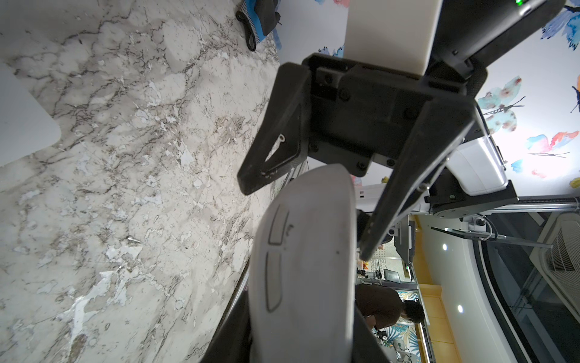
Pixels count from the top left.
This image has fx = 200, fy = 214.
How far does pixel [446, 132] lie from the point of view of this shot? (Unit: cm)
Somewhere near 9.2 centimeters.
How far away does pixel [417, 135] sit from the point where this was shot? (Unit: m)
It's 0.094 meters away.
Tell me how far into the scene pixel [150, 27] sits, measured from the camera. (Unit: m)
Depth: 0.229 meters.
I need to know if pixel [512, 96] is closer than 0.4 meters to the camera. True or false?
False
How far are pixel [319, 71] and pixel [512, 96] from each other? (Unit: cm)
About 78.7 centimeters.
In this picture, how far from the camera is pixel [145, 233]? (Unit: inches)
Its depth is about 8.3 inches.
